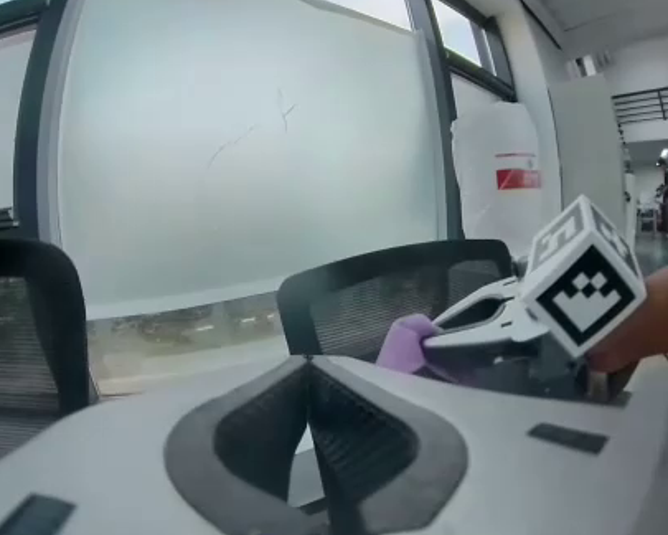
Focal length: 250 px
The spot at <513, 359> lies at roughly 19.1 centimeters from the camera.
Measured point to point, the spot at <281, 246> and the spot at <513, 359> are 79.5 centimeters apart.
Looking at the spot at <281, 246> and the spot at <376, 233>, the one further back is the spot at <376, 233>.
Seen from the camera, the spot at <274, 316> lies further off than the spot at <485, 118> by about 33.2 centimeters.
